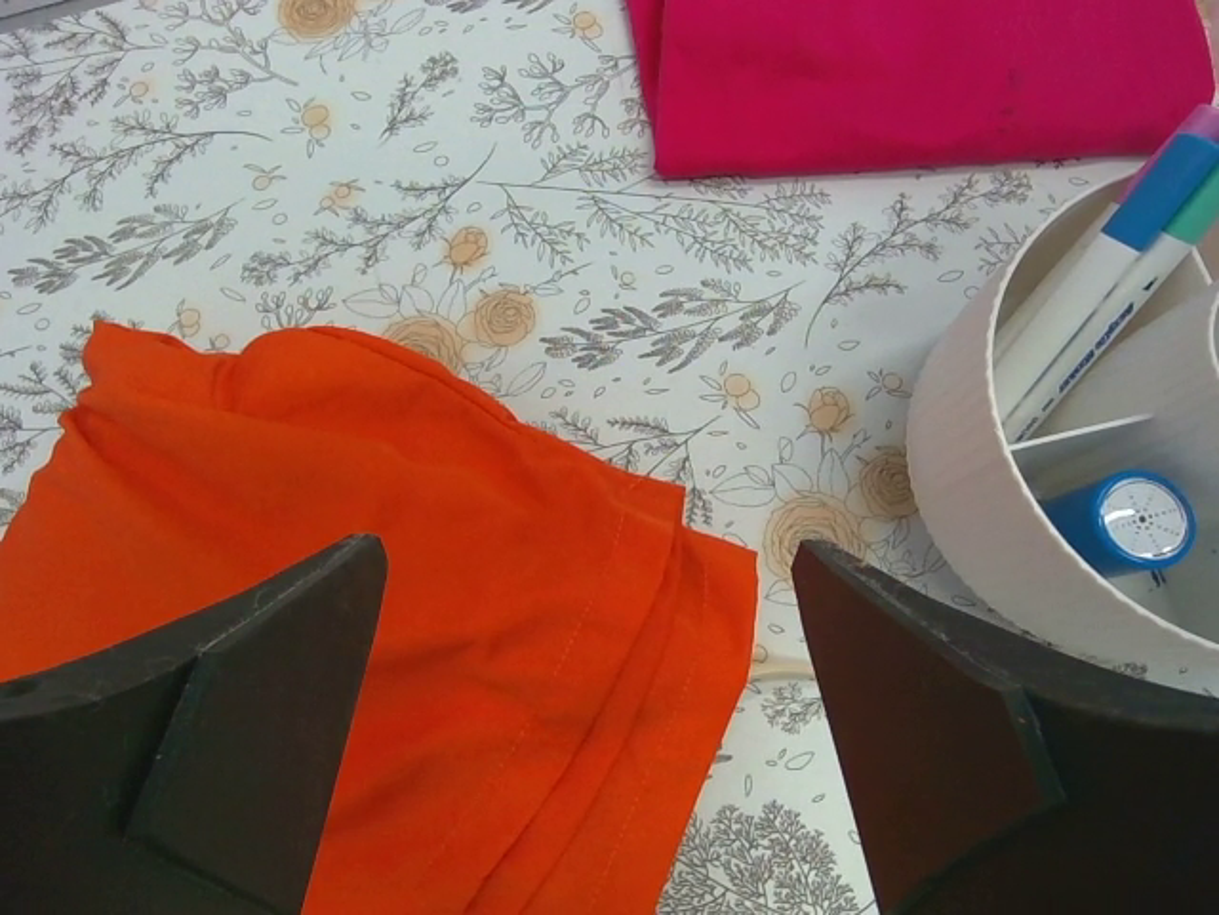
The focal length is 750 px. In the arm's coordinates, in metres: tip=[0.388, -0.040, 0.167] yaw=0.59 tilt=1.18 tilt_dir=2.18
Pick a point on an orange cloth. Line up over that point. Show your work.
Orange cloth: at (560, 662)
Going straight down, the gripper lands at: (602, 610)
Error right in the picture ≈ -0.013 m
Error up in the picture ≈ -0.016 m
Picture right, in the arm's axes = (cos(yaw), sin(yaw)) = (cos(0.59), sin(0.59)) = (0.831, 0.556)
Picture up, in the arm's axes = (-sin(yaw), cos(yaw)) = (-0.556, 0.831)
Move = error right × picture right + error up × picture up = -0.013 × (0.831, 0.556) + (-0.016) × (-0.556, 0.831) = (-0.002, -0.021) m
Goal = tip + move = (0.388, -0.040) + (-0.002, -0.021) = (0.386, -0.061) m
Length of the move = √((-0.002)² + (-0.021)²) = 0.021 m
Lined up to begin with (within 0.02 m)? 0.021 ≥ 0.02, so no
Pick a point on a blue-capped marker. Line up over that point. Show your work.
Blue-capped marker: at (1187, 161)
Going straight down, the gripper lands at: (602, 610)
Error right in the picture ≈ 0.161 m
Error up in the picture ≈ 0.113 m
Picture right, in the arm's axes = (cos(yaw), sin(yaw)) = (cos(0.59), sin(0.59)) = (0.831, 0.556)
Picture up, in the arm's axes = (-sin(yaw), cos(yaw)) = (-0.556, 0.831)
Move = error right × picture right + error up × picture up = 0.161 × (0.831, 0.556) + 0.113 × (-0.556, 0.831) = (0.071, 0.183) m
Goal = tip + move = (0.388, -0.040) + (0.071, 0.183) = (0.459, 0.143) m
Length of the move = √(0.071² + 0.183²) = 0.196 m
Lined up to begin with (within 0.02 m)? 0.196 ≥ 0.02, so no
